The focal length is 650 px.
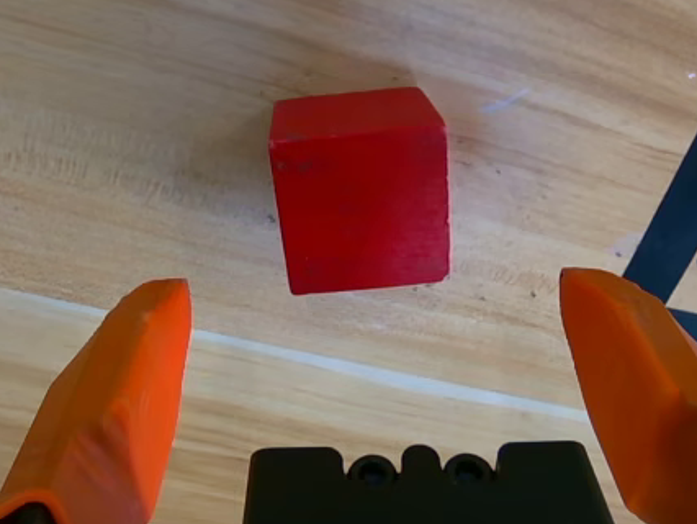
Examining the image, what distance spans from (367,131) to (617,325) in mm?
65

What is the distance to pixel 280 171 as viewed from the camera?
0.473ft

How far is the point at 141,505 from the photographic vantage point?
101mm

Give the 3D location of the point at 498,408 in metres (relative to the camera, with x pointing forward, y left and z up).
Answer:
(0.231, -0.053, -0.052)

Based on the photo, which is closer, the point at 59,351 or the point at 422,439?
the point at 59,351

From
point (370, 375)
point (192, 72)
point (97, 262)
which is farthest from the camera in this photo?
point (370, 375)

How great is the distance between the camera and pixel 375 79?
0.18m

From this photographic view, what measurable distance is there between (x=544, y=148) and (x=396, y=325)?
0.236 feet

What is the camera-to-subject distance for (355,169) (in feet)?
0.48

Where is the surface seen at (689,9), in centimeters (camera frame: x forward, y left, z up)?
(17.3, -9.2, 6.8)

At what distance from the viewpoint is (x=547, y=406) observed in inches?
9.13

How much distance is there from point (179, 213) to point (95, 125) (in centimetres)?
3.4

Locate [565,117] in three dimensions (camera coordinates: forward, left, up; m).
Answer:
(0.185, -0.062, 0.041)

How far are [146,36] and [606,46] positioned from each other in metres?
0.12

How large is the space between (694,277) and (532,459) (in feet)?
0.53

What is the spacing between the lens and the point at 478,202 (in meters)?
0.20

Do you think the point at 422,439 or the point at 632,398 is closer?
the point at 632,398

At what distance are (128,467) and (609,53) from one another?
0.16 meters

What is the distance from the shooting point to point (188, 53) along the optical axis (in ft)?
0.56

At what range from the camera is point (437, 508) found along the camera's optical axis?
2.88 inches

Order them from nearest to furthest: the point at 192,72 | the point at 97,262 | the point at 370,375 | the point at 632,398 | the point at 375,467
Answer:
1. the point at 375,467
2. the point at 632,398
3. the point at 192,72
4. the point at 97,262
5. the point at 370,375

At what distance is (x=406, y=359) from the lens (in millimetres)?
219
